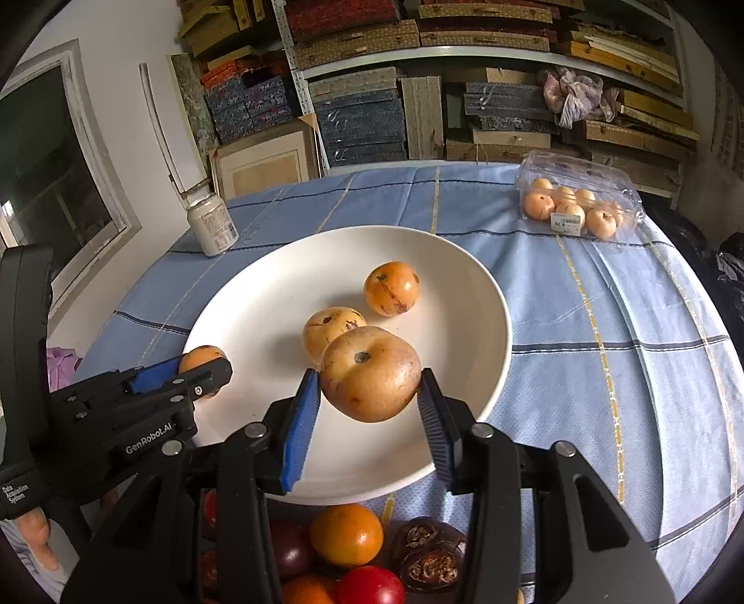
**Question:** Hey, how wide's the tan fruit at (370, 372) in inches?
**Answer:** 1.6

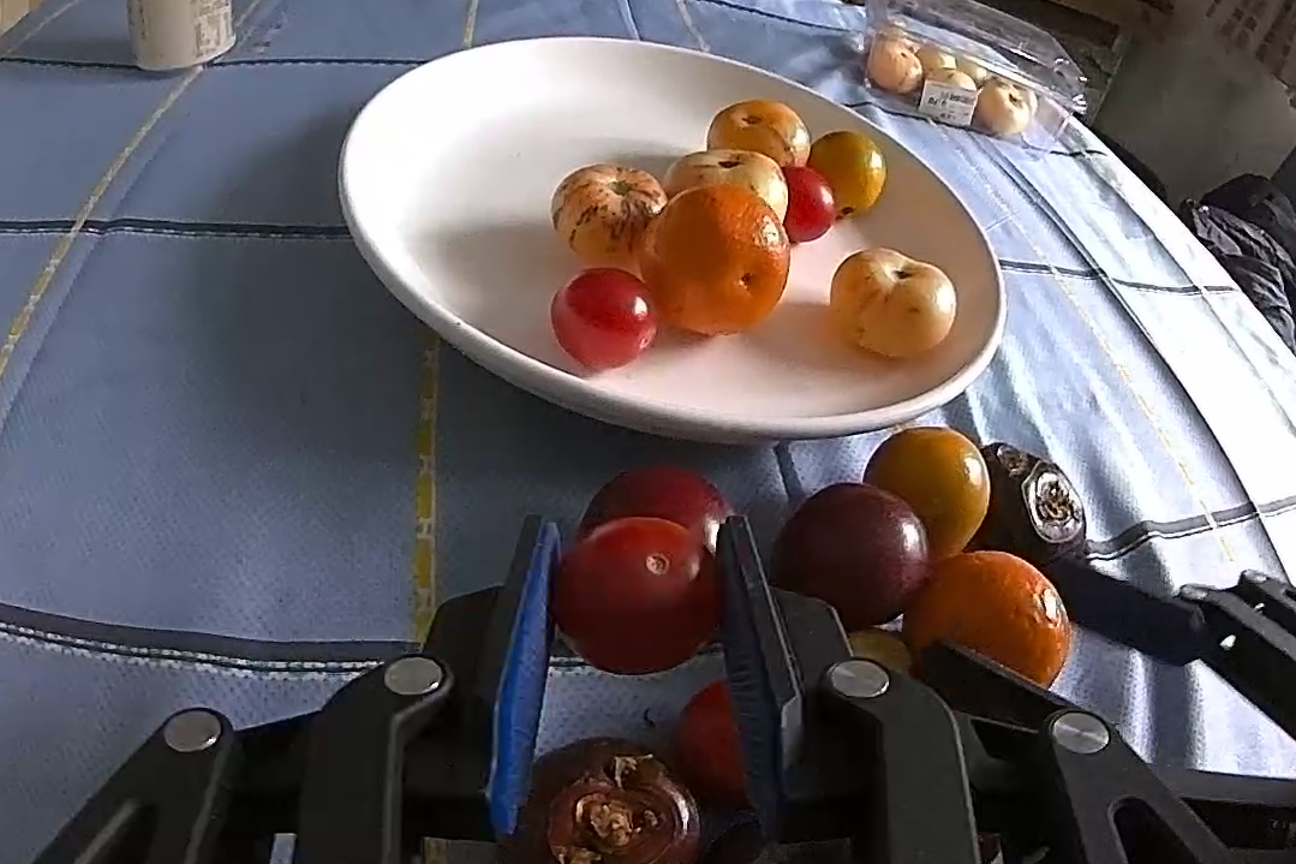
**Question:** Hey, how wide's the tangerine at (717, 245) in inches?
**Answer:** 1.8

